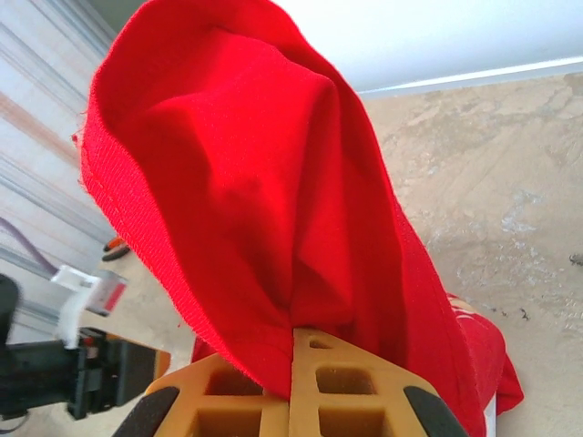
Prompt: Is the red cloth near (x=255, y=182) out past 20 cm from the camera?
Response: No.

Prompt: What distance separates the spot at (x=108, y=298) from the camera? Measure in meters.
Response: 0.362

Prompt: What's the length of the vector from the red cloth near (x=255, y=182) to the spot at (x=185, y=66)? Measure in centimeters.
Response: 3.2

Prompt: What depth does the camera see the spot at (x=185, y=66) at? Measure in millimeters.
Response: 84

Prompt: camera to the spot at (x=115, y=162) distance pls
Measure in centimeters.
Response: 6.3

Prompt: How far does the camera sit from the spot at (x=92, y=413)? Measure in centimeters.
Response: 32.0

